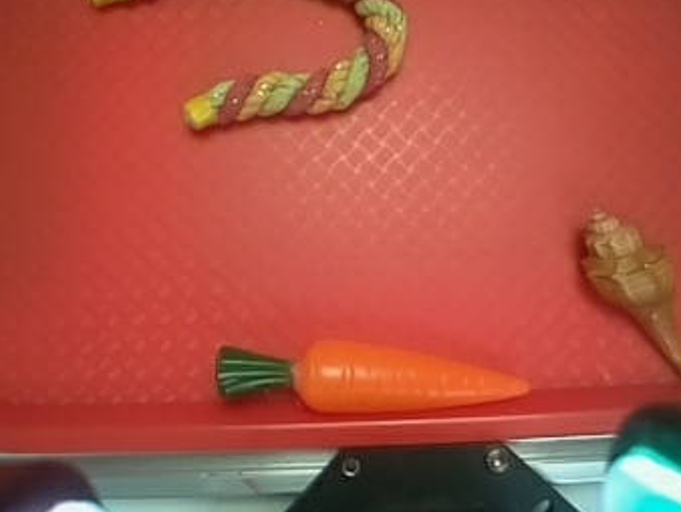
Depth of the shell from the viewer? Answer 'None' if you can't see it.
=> 26 centimeters.
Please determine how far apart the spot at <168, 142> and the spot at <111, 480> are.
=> 15 centimeters.
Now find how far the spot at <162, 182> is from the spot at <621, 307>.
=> 20 centimeters.
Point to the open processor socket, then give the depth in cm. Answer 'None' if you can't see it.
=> None
